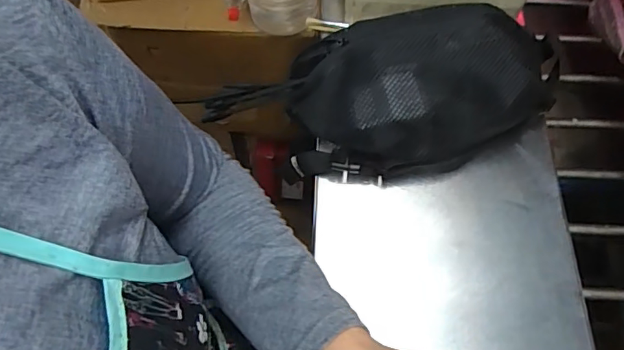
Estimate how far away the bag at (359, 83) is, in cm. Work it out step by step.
Endpoints: (202, 121), (559, 50)
Actual span: about 34.4 cm
Apparent span = sqrt((559 - 202)^2 + (121 - 50)^2) = 364 px
Focal length: about 500 px
Distance = focal length * actual span / apparent span = 500 * 34.4 / 364 = 47.3 cm
